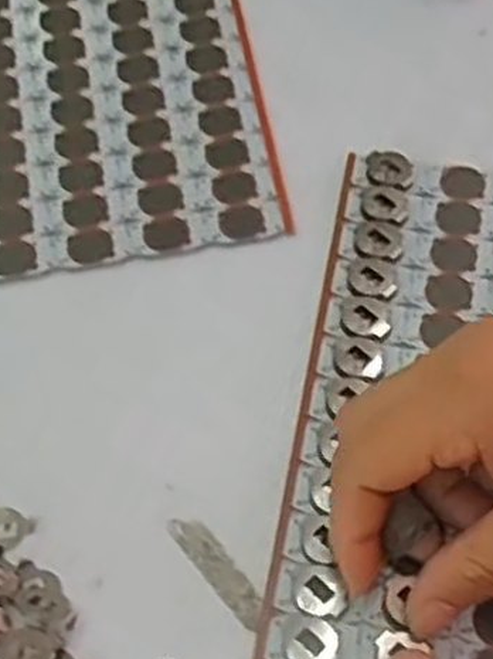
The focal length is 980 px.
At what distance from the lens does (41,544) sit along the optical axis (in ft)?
1.088

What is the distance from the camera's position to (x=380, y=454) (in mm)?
281

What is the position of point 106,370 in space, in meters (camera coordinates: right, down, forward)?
(-0.051, 0.016, 0.363)

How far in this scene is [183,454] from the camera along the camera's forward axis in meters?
0.346

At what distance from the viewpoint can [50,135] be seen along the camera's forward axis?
0.431 m

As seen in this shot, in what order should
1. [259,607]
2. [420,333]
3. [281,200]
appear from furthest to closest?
[281,200], [420,333], [259,607]

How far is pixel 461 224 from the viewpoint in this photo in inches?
15.51

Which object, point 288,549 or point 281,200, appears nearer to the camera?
point 288,549

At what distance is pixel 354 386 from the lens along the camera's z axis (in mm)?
353

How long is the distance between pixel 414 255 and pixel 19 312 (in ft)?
0.502

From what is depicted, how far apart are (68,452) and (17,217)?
10.9 cm

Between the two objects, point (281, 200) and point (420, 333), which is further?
point (281, 200)

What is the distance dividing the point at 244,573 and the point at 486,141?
21.1cm

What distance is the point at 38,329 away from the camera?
377 mm

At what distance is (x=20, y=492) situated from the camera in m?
0.342

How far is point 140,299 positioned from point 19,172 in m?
0.085

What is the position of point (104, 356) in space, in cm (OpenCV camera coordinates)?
(-5.2, 1.1, 36.6)

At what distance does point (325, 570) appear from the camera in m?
0.315

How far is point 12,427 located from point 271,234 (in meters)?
0.126

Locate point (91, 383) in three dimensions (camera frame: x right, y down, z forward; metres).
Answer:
(-0.056, 0.020, 0.362)

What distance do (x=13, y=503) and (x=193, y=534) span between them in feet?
0.209

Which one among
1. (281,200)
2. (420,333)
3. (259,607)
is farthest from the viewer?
(281,200)
